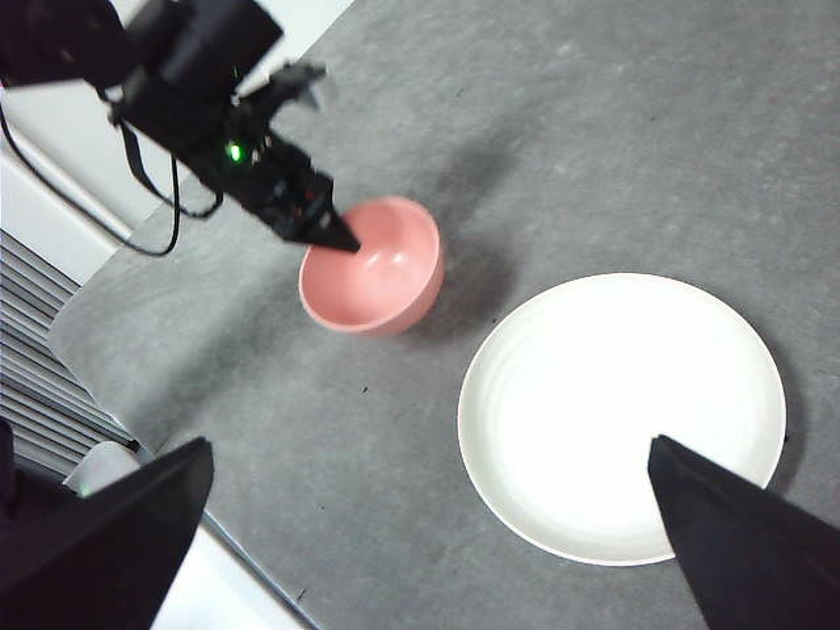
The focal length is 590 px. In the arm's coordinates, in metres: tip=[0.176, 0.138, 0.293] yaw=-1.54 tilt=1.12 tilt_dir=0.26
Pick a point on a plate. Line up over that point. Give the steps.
Plate: pixel (624, 415)
Spot straight below the gripper: below the picture
Offset right in the picture: about 0.020 m
Offset up in the picture: about 0.147 m
Picture right, in the arm's axes = (cos(yaw), sin(yaw)) = (cos(-1.54), sin(-1.54)) = (0.031, -1.000)
Picture up, in the arm's axes = (-sin(yaw), cos(yaw)) = (1.000, 0.031)
Move = offset right * picture right + offset up * picture up = 0.020 * (0.031, -1.000) + 0.147 * (1.000, 0.031) = (0.148, -0.015) m
New position = tip + move = (0.176, 0.138) + (0.148, -0.015) = (0.324, 0.123) m
Distance to move = sqrt(0.148^2 + (-0.015)^2) = 0.149 m
Lined up before the move (within 0.02 m)? 0.149 >= 0.02, so no
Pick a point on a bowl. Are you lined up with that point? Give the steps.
Bowl: pixel (370, 267)
Spot straight below the gripper: below the picture
Offset right in the picture: about -0.160 m
Offset up in the picture: about 0.318 m
Picture right, in the arm's axes = (cos(yaw), sin(yaw)) = (cos(-1.54), sin(-1.54)) = (0.031, -1.000)
Picture up, in the arm's axes = (-sin(yaw), cos(yaw)) = (1.000, 0.031)
Move = offset right * picture right + offset up * picture up = -0.160 * (0.031, -1.000) + 0.318 * (1.000, 0.031) = (0.313, 0.170) m
New position = tip + move = (0.176, 0.138) + (0.313, 0.170) = (0.489, 0.308) m
Distance to move = sqrt(0.313^2 + 0.170^2) = 0.356 m
Lined up (within 0.02 m)? 0.356 >= 0.02, so no
